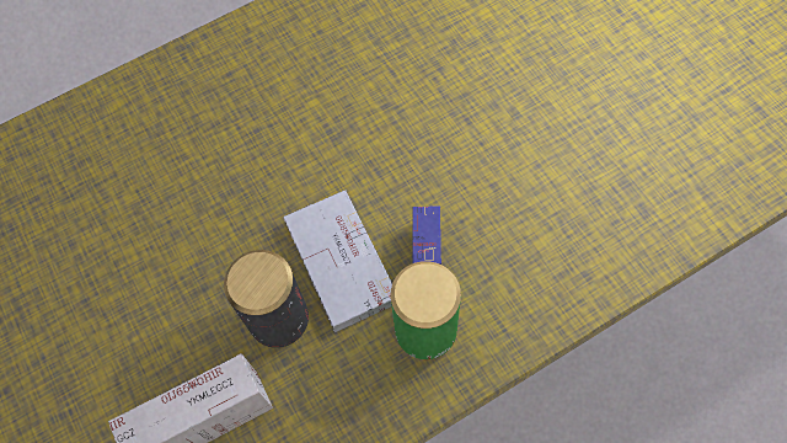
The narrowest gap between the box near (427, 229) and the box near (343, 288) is 26 millimetres.
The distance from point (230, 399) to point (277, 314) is 91 millimetres.
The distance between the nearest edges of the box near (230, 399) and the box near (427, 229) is 195 millimetres.
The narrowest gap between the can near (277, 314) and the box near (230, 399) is 29 millimetres.
